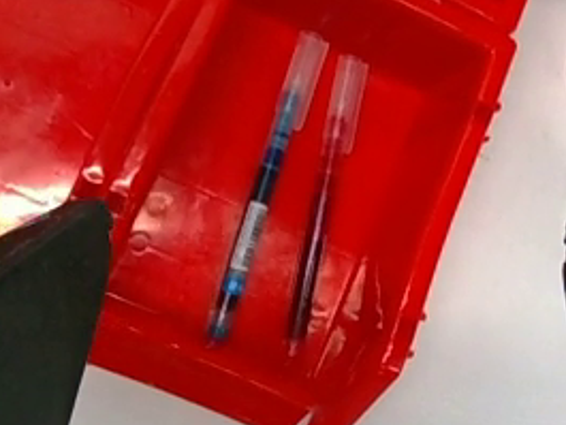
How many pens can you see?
There are two pens.
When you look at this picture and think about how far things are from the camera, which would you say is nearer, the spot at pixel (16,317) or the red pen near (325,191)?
The spot at pixel (16,317) is closer to the camera.
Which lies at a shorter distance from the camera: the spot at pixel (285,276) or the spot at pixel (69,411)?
The spot at pixel (69,411) is in front.
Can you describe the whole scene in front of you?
A shiny red plastic tray sits on a pale surface, with a blue pen and a red pen lying side by side inside it. Both pens have clear caps, and the blue one has a white barcode label. A dark part, probably of my gripper, shows at the left edge.
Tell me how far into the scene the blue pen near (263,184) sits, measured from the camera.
Somewhere near 37.0 centimeters.
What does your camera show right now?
I see a blue pen and a red pen, both with clear caps, lying in a red plastic tray.
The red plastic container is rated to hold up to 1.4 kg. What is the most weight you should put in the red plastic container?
1.4 kg
